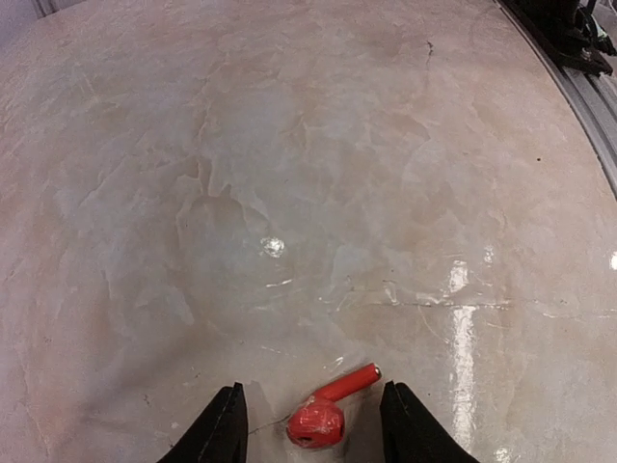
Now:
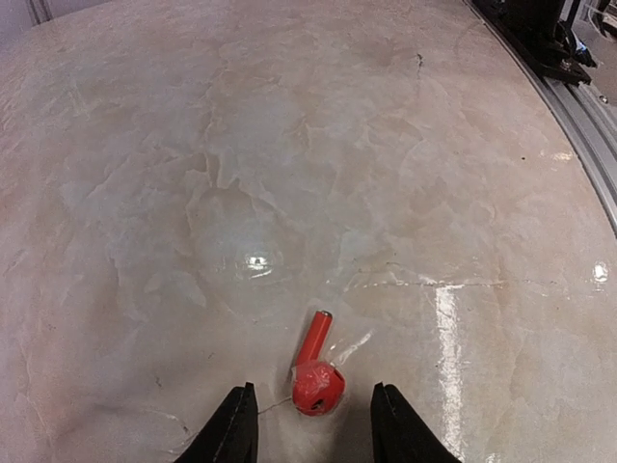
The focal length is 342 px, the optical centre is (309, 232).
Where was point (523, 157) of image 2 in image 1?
[538, 158]
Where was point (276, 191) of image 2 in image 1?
[268, 199]
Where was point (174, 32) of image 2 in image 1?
[174, 23]
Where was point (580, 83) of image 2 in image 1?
[601, 74]
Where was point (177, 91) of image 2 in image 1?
[173, 88]
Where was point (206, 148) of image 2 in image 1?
[199, 151]
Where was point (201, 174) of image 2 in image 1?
[193, 180]
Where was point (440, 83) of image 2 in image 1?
[450, 74]
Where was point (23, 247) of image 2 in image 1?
[21, 256]
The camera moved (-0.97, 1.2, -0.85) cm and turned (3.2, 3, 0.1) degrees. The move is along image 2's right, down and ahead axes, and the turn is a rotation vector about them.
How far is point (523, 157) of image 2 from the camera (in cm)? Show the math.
Match in image 1: (538, 158)
Lens distortion: too large to triangulate
Estimated depth ≈ 16.3 cm
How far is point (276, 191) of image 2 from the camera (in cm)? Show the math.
Match in image 1: (268, 199)
Lens distortion: small
Corrected for the turn = (268, 199) rotated by (-3.2, -3, -0.1) degrees = (250, 218)
Disparity in y = 218 − 191 = 27 px
Pixels from centre = 218 − 232 = -14 px
Depth = (focal length × move down − pixels from centre × move ahead) / disparity = (342 × 1.2 − (-14) × (-0.85)) / 27 = (410.4 − 11.9) / 27 = 398.5 / 27 = 14.8 cm
